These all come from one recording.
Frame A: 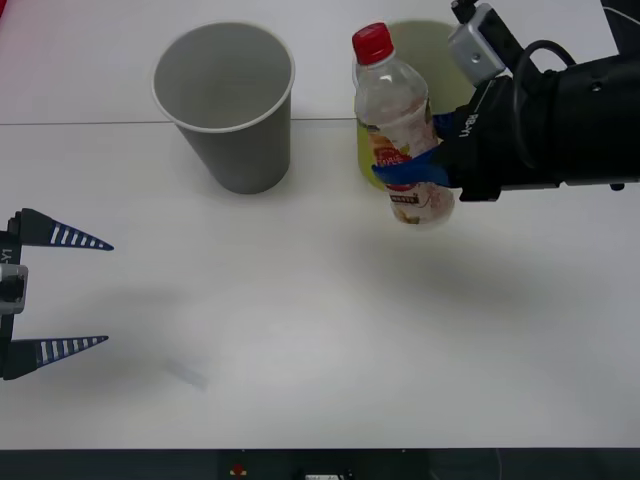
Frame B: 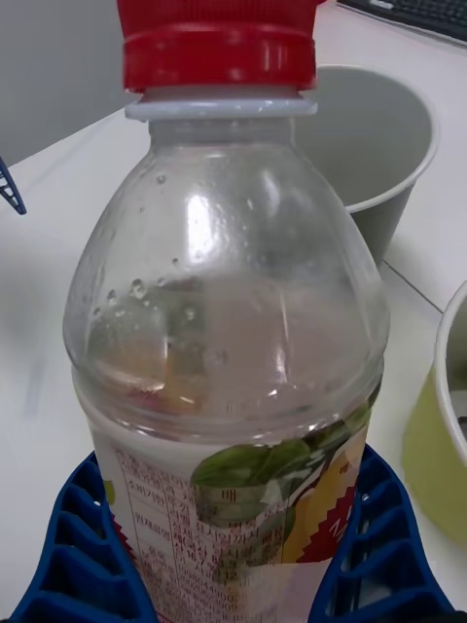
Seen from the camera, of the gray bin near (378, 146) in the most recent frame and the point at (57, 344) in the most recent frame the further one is the point at (57, 344) in the most recent frame.
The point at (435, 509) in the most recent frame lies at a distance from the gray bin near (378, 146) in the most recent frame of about 35.1 cm.
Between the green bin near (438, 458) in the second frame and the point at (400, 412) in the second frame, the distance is 18.9 cm.
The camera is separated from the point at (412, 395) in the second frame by 42.0 cm.
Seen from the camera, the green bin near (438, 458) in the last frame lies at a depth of 23.4 cm.
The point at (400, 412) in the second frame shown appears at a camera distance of 41.3 cm.
